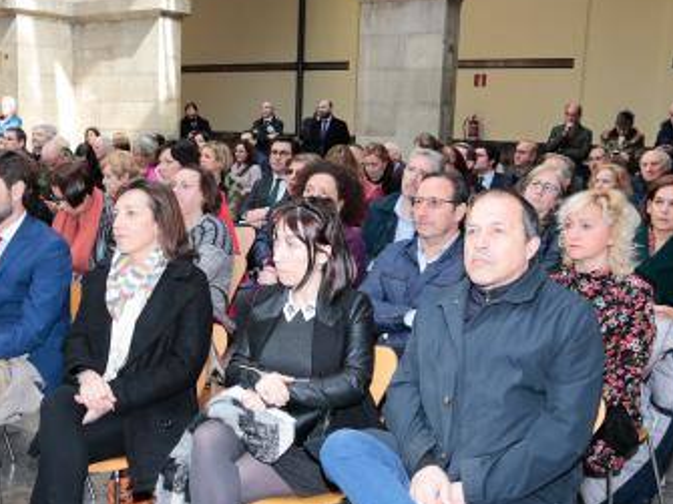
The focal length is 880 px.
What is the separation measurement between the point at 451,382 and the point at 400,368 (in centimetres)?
21

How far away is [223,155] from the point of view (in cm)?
675

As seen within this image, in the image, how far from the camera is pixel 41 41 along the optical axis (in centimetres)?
1160

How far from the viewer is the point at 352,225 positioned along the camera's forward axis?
14.2 feet

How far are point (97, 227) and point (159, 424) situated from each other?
1871mm

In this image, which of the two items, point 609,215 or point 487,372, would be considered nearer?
point 487,372

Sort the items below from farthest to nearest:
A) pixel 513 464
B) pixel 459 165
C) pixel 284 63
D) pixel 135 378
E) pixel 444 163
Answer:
pixel 284 63 → pixel 459 165 → pixel 444 163 → pixel 135 378 → pixel 513 464

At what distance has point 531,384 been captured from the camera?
2.07 m

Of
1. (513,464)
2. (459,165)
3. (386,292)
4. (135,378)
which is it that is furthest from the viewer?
(459,165)

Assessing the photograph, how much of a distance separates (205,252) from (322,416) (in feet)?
4.51

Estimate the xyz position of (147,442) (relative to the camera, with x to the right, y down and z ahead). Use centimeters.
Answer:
(-57, 57, 255)

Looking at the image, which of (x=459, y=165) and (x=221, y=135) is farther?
(x=221, y=135)

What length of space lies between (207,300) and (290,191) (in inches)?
79.4

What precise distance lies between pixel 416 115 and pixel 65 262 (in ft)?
23.6

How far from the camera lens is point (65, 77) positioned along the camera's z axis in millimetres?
11971

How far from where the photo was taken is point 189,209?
3845 mm

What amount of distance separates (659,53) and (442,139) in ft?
18.6

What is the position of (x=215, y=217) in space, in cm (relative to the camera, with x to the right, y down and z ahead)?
(-54, -15, 389)

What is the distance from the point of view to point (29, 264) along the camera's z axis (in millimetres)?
2979

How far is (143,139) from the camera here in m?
6.58

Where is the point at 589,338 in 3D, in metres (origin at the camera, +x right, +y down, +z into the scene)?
(0.57, 0.20, 2.07)

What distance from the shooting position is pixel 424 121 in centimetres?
980

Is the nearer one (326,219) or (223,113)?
(326,219)
